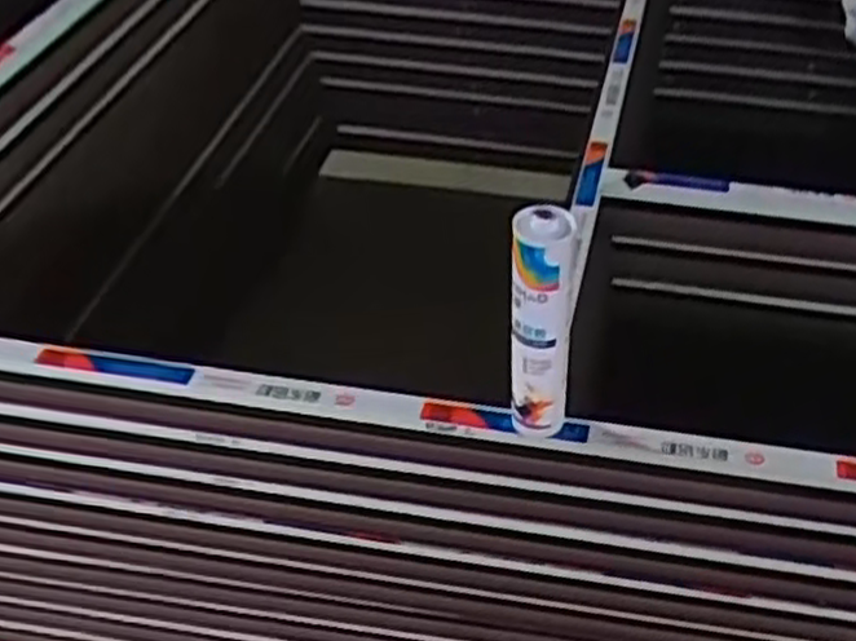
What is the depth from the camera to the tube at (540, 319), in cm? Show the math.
Edge pixels: (543, 204), (543, 435)
True span across the line of sight: about 19.4 cm
Span in pixels = 435 - 204 = 231 px
Focal length: about 960 px
Depth = focal length * true span / span in pixels = 960 * 19.4 / 231 = 80.6 cm
